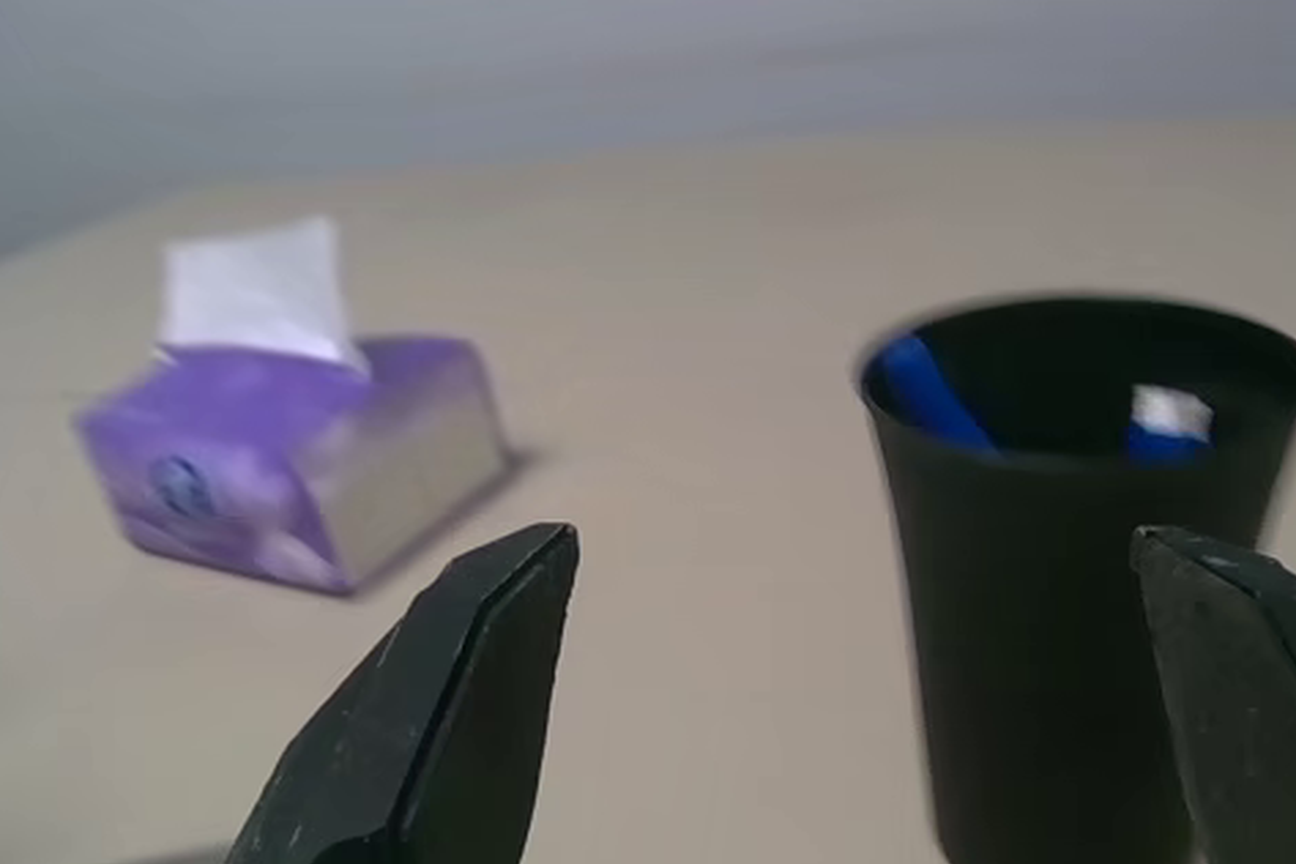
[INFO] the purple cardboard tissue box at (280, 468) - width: 84 mm
